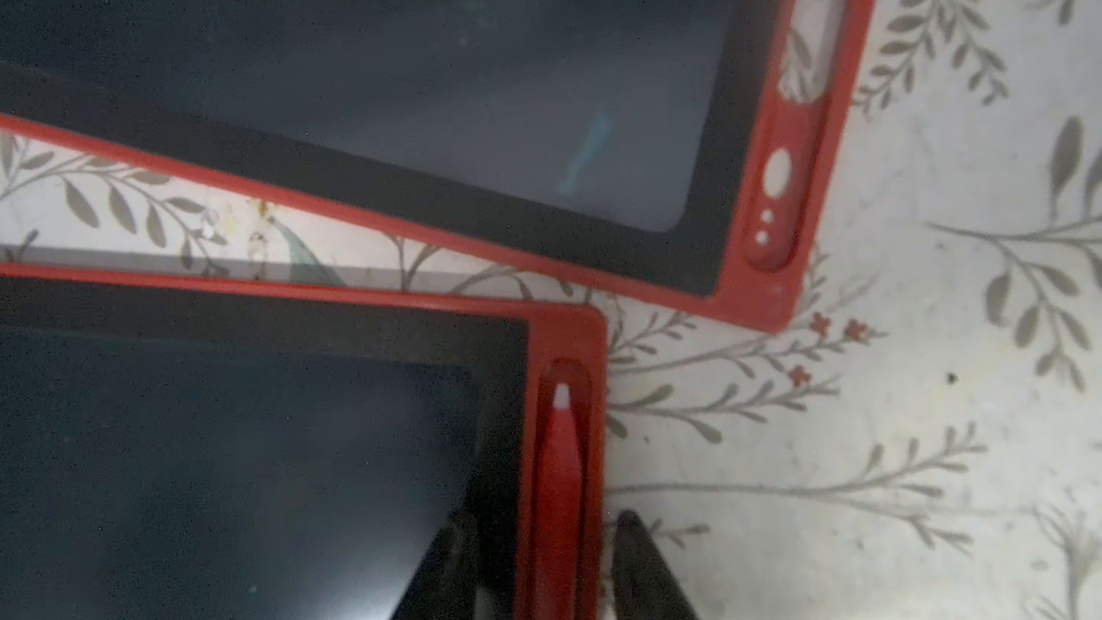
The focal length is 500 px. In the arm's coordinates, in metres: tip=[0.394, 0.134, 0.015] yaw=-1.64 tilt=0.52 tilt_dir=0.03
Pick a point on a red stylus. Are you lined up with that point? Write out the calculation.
Red stylus: at (559, 451)
Spot straight below the gripper: (553, 541)
Gap right in the image ≈ 0.001 m
Gap up in the image ≈ 0.016 m
Image right, in the arm's axes = (cos(yaw), sin(yaw)) = (cos(-1.64), sin(-1.64)) = (-0.069, -0.998)
Image up, in the arm's axes = (-sin(yaw), cos(yaw)) = (0.998, -0.069)
Move = gap right × image right + gap up × image up = 0.001 × (-0.069, -0.998) + 0.016 × (0.998, -0.069) = (0.016, -0.002) m
Goal = tip + move = (0.394, 0.134) + (0.016, -0.002) = (0.410, 0.132) m
Distance to move = √(0.016² + (-0.002)²) = 0.016 m
Lined up (within 0.02 m)? 0.016 < 0.02, so yes
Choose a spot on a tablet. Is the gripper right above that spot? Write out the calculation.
Tablet: at (165, 473)
Spot straight below the gripper: (553, 541)
Gap right in the image ≈ -0.077 m
Gap up in the image ≈ 0.010 m
Image right, in the arm's axes = (cos(yaw), sin(yaw)) = (cos(-1.64), sin(-1.64)) = (-0.069, -0.998)
Image up, in the arm's axes = (-sin(yaw), cos(yaw)) = (0.998, -0.069)
Move = gap right × image right + gap up × image up = -0.077 × (-0.069, -0.998) + 0.010 × (0.998, -0.069) = (0.015, 0.076) m
Goal = tip + move = (0.394, 0.134) + (0.015, 0.076) = (0.409, 0.210) m
Distance to move = √(0.015² + 0.076²) = 0.077 m
Lined up (within 0.02 m)? 0.077 ≥ 0.02, so no
